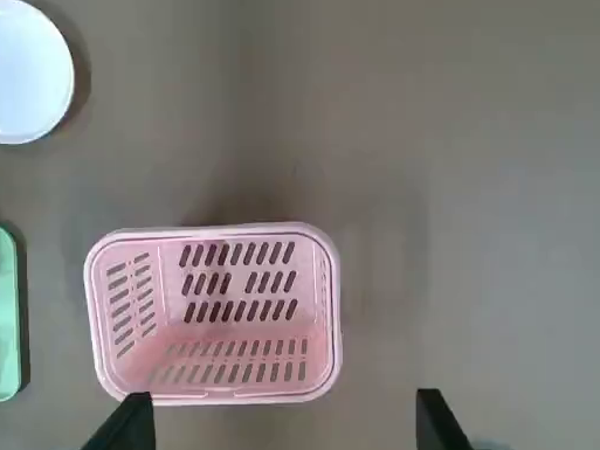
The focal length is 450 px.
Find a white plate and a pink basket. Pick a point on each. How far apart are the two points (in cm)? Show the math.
White plate: pixel (4, 56), depth ~ 59.5 cm
Pink basket: pixel (214, 315), depth ~ 64.5 cm
Offset across the image ~ 44.2 cm
Depth offset = 64.5 - 59.5 = 5.0 cm
Straight-line distance = sqrt(offset across the image**2 + depth offset**2) = sqrt(44.2**2 + 5.0**2) = 44.5 cm
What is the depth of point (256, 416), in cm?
66.9
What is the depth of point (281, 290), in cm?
63.6
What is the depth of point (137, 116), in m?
0.607
